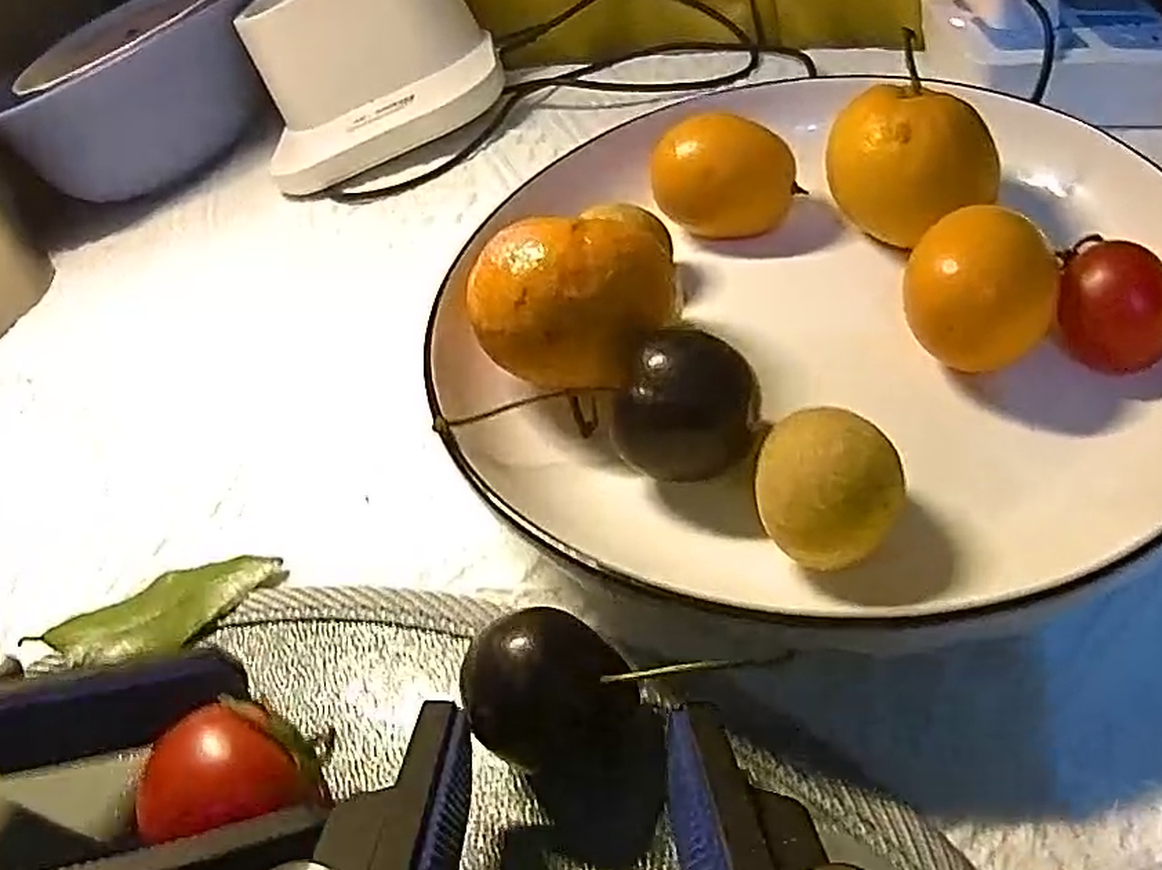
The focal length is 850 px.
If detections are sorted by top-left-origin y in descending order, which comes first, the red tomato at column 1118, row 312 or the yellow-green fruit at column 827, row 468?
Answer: The yellow-green fruit
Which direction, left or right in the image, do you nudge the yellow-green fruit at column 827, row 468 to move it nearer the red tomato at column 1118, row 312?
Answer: Right
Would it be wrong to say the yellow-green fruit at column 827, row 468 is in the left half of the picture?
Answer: Yes
